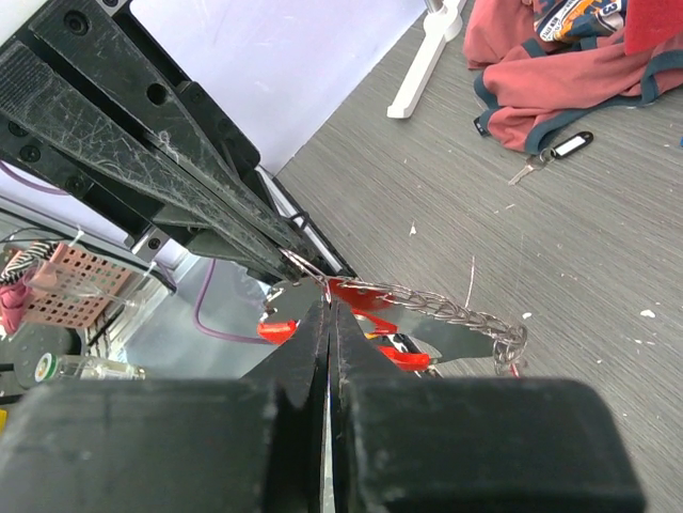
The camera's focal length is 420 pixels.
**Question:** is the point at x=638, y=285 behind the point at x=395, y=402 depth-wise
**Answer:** Yes

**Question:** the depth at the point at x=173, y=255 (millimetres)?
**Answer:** About 850 millimetres from the camera.

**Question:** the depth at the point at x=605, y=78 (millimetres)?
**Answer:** About 452 millimetres.

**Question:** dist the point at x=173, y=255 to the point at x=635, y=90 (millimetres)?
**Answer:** ~787 millimetres

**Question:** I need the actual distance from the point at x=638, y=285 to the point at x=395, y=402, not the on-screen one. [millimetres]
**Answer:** Close to 467 millimetres.

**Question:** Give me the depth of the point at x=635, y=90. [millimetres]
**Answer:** Approximately 447 millimetres.

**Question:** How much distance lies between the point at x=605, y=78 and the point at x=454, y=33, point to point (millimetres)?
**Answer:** Straight line: 286 millimetres.

